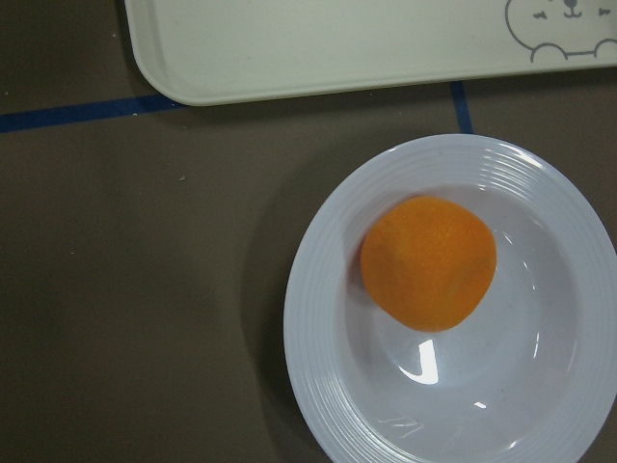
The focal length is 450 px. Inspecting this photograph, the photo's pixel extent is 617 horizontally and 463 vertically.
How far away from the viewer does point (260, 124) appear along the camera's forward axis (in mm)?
278

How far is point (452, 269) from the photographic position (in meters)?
0.228

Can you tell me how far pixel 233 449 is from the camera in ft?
0.868

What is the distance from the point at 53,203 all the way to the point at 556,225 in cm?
30.3

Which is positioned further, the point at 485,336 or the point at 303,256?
the point at 485,336

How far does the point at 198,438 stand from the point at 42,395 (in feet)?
0.290

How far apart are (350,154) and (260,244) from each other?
3.23 inches

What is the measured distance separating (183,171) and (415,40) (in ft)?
0.578

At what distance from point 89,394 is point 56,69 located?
185 millimetres

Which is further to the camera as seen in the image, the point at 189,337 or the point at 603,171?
the point at 603,171

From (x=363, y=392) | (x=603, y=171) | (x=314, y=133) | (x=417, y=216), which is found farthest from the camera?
(x=603, y=171)

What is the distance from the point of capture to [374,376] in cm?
26.9

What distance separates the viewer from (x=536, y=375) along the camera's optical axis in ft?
0.937

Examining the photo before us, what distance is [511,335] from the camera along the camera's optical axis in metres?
0.295

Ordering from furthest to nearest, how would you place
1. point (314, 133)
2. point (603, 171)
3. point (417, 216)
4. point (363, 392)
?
point (603, 171)
point (314, 133)
point (363, 392)
point (417, 216)

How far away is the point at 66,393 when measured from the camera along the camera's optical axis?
24.8 cm

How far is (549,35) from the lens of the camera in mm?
323

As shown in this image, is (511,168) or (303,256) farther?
(511,168)

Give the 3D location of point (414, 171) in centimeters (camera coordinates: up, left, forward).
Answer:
(3.7, -6.2, 26.3)

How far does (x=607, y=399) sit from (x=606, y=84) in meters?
0.226

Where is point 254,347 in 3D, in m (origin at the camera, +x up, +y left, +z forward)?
(-0.069, 0.033, 0.270)

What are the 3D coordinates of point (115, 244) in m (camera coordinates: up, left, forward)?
(-0.006, 0.111, 0.257)

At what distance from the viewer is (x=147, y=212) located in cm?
26.1
